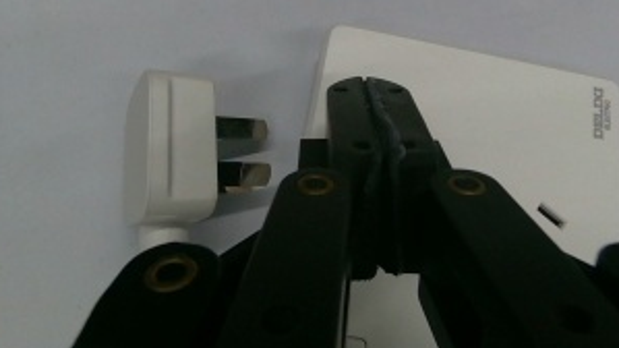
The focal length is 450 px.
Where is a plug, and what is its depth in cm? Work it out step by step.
Pixel: (179, 137)
Endpoints: (197, 79), (197, 220)
Size in pixels = 220 - 79 = 141 px
Physical size ≈ 3.3 cm
Distance = focal length × physical size / size in pixels = 450 × 3.3 / 141 = 10.5 cm
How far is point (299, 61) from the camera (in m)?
0.146
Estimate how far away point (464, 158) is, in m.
0.117
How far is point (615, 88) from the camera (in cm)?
12.6
